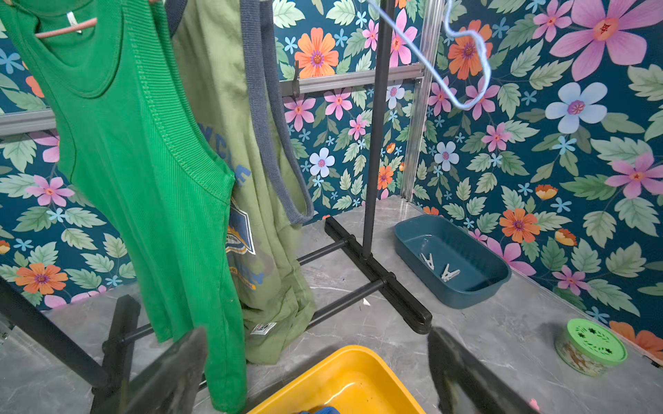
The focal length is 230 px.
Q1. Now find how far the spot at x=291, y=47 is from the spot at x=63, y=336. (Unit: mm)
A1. 647 millimetres

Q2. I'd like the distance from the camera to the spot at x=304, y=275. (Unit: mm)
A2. 587 millimetres

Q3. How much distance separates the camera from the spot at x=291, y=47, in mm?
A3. 554 millimetres

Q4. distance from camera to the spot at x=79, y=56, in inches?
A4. 8.5 inches

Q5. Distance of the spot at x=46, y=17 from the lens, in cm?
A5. 22.3 centimetres

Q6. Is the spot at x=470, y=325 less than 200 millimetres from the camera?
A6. no

